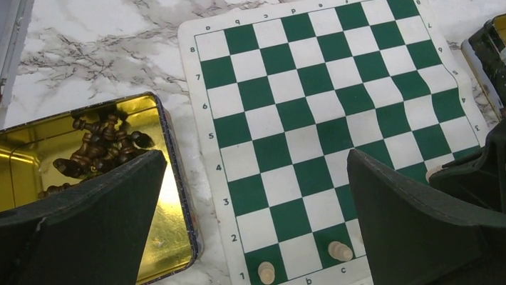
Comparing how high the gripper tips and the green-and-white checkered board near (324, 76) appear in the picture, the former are lower.
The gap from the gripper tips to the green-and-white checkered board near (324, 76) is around 24.8 cm.
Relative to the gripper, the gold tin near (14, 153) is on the left.
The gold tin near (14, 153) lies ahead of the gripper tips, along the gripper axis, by 9.3 cm.
